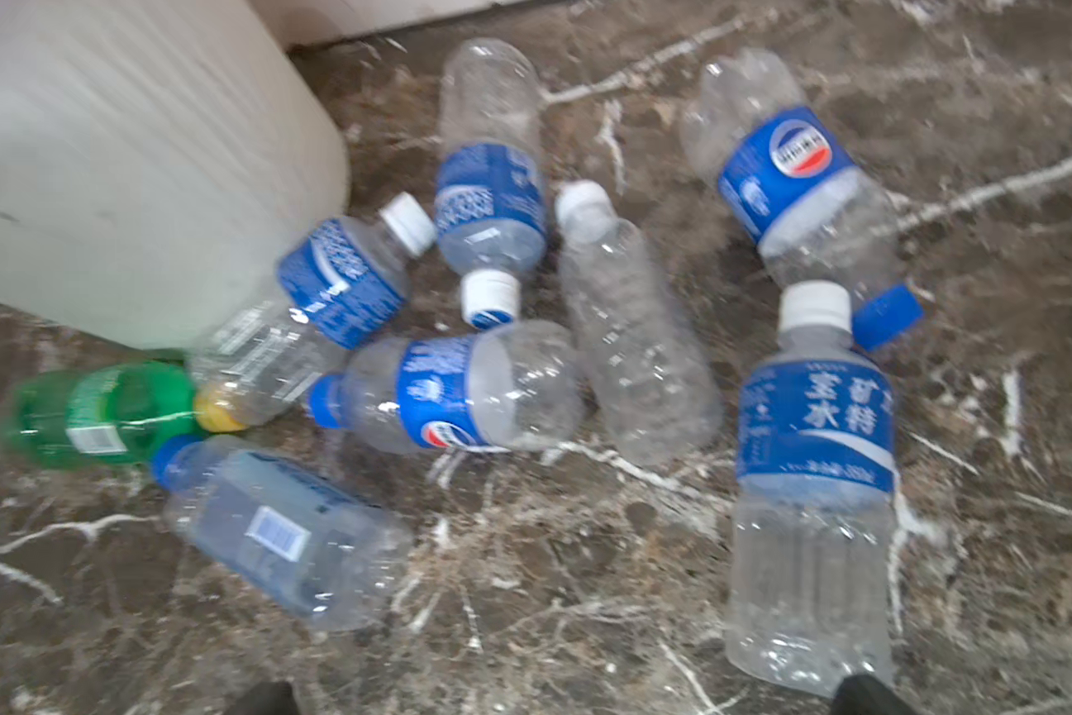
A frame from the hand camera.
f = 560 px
the white-capped bottle located at (x=645, y=364) grasp width	53 millimeters
depth order the white-capped bottle located at (x=645, y=364) vs the green bottle located at (x=78, y=419) - farther	the green bottle
length estimate for the white-capped bottle located at (x=645, y=364)	161 millimeters
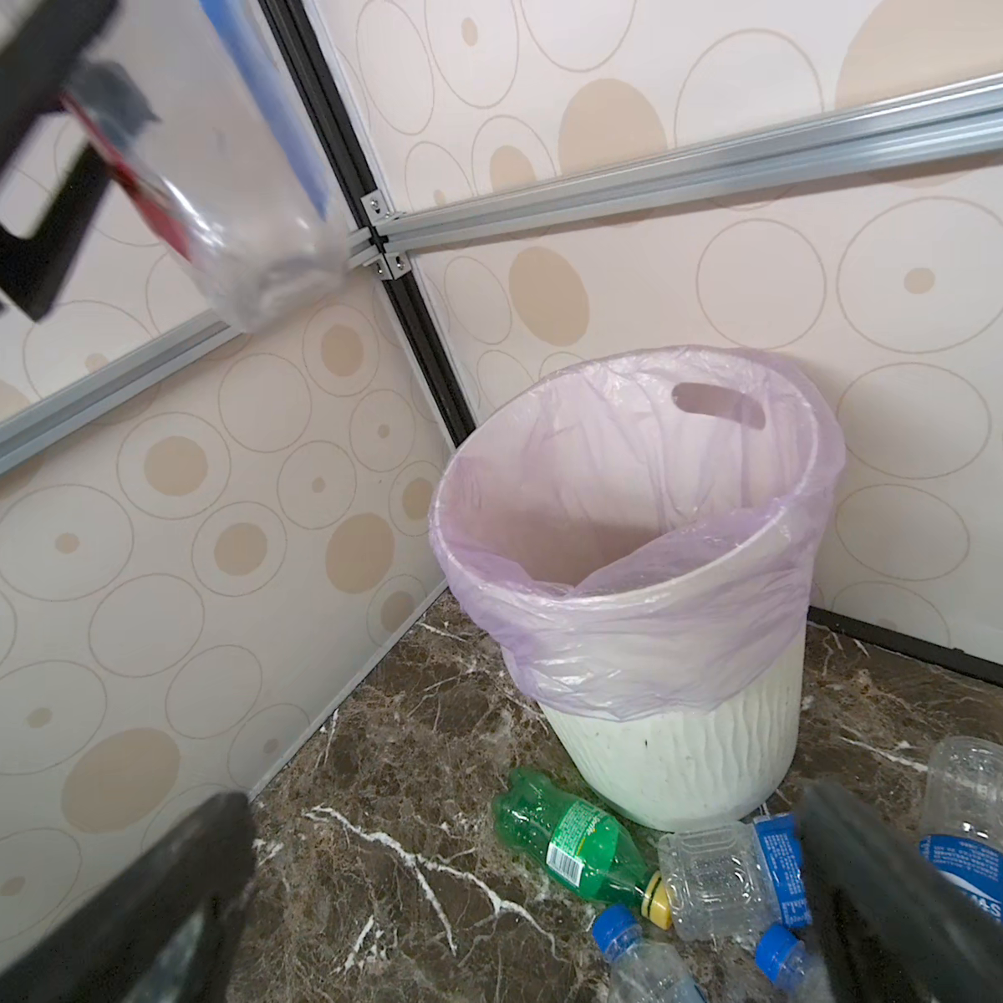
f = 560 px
length estimate for the green plastic bottle located at (x=552, y=827)	150 millimeters
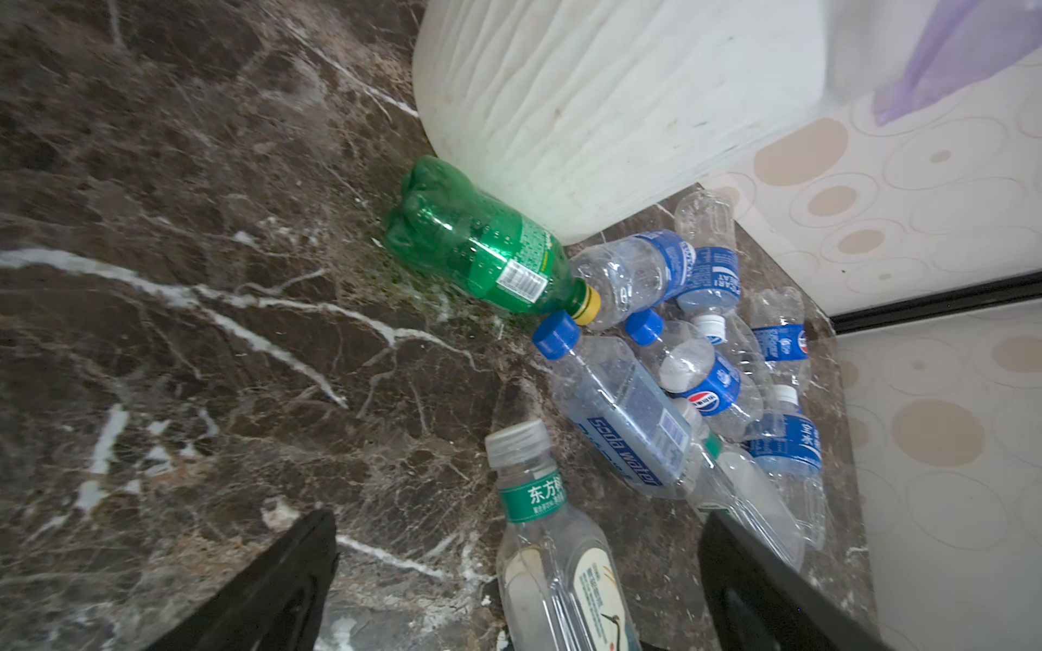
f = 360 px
length estimate for the green bottle located at (x=457, y=234)	157 millimeters
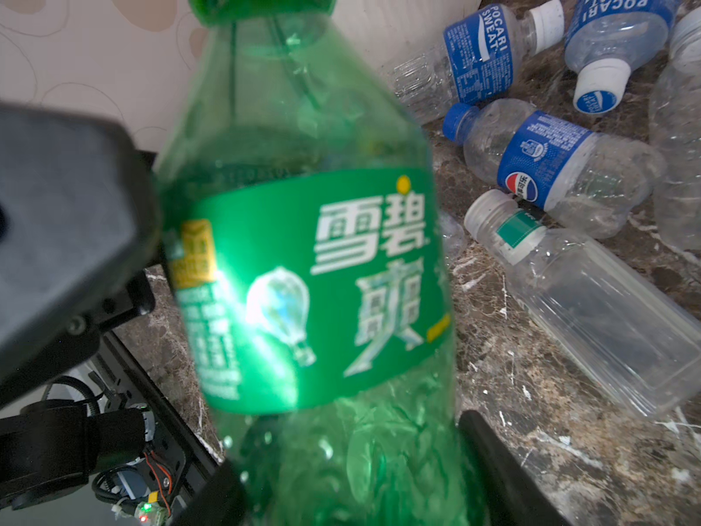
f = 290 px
length estimate for the blue-capped bottle located at (x=584, y=174)	154 millimeters
